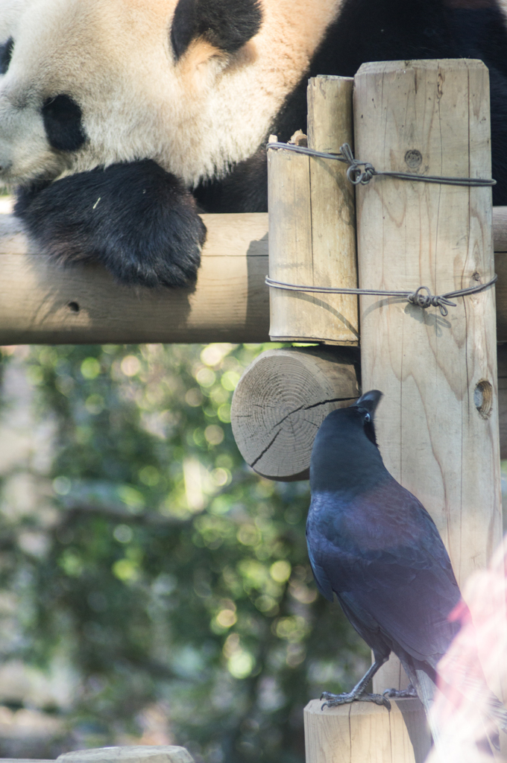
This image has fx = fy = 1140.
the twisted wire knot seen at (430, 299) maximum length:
6 cm.
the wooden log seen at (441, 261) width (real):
15 cm.
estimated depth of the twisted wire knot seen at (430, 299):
129 cm.
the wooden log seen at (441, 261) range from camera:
130 cm.
